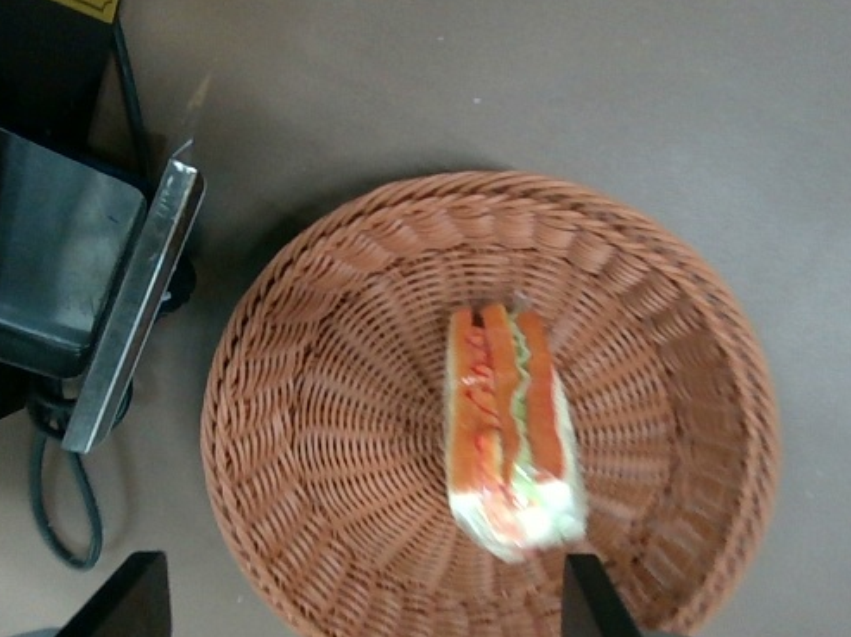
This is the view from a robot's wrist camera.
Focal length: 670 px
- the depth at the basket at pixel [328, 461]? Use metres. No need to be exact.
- That's 0.39 metres.
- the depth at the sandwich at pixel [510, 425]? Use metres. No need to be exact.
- That's 0.28 metres.
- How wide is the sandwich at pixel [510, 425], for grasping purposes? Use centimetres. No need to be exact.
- I'd say 5 centimetres.
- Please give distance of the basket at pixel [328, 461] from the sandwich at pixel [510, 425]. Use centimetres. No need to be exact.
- It comes to 15 centimetres.
